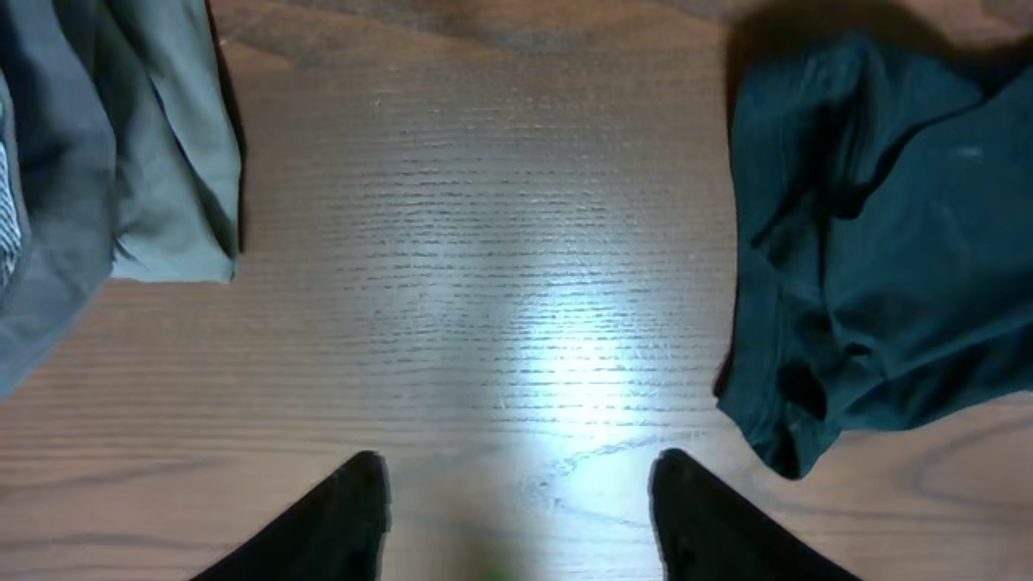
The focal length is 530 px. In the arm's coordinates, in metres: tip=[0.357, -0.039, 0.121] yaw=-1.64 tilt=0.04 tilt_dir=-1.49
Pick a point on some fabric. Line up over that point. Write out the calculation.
Fabric: at (883, 139)
Going straight down, the gripper lands at: (505, 233)
Gap right in the image ≈ 0.124 m
Gap up in the image ≈ 0.044 m
Image right, in the arm's axes = (cos(yaw), sin(yaw)) = (cos(-1.64), sin(-1.64)) = (-0.069, -0.998)
Image up, in the arm's axes = (-sin(yaw), cos(yaw)) = (0.998, -0.069)
Move = gap right * image right + gap up * image up = 0.124 * (-0.069, -0.998) + 0.044 * (0.998, -0.069) = (0.035, -0.127) m
New position = tip + move = (0.357, -0.039) + (0.035, -0.127) = (0.392, -0.166) m
Length of the move = sqrt(0.035^2 + (-0.127)^2) = 0.132 m
Already lined up (within 0.02 m)? 0.132 >= 0.02, so no
